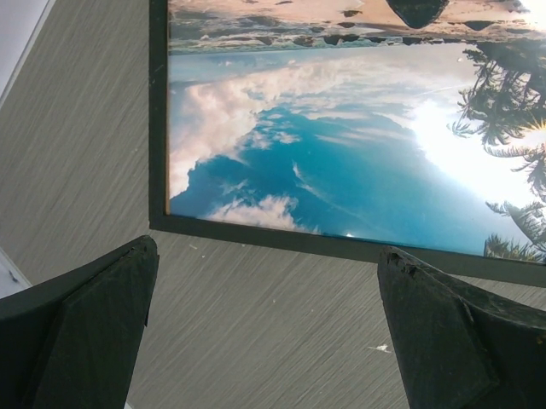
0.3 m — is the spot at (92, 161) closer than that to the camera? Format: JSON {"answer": false}
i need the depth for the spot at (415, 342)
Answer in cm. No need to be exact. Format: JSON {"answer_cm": 11}
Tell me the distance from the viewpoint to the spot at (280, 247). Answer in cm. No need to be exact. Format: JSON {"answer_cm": 41}
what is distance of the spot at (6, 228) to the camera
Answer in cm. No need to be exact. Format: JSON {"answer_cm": 56}
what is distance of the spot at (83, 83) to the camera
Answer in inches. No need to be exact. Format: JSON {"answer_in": 19}
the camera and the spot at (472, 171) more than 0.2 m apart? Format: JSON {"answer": true}
